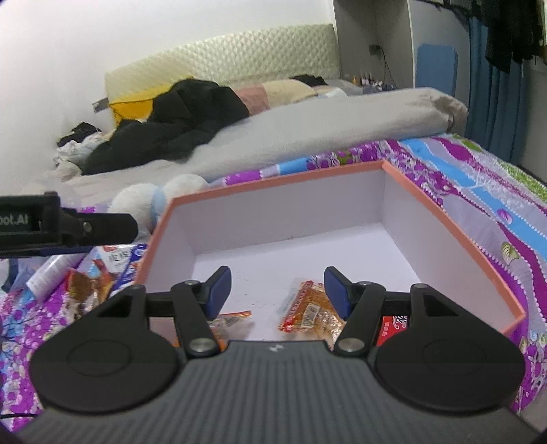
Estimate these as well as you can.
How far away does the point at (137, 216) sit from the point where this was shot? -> It's about 42.2 centimetres away.
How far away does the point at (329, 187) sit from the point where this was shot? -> It's about 37.6 centimetres away.
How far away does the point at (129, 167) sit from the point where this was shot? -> It's about 70.1 centimetres away.
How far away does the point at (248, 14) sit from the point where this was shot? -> It's about 146.1 centimetres away.
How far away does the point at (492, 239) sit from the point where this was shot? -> It's about 28.5 centimetres away.
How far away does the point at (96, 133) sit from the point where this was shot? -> It's about 151.7 centimetres away.
